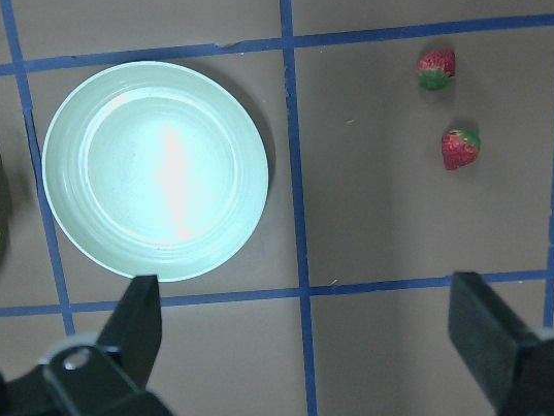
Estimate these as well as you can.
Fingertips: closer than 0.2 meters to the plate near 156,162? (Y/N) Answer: N
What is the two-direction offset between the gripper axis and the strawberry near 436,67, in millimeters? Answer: Right: 119 millimeters and up: 69 millimeters
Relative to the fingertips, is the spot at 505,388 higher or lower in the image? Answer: Lower
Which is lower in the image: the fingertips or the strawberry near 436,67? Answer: The fingertips
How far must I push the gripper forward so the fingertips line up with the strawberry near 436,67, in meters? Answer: Roughly 0.256 meters
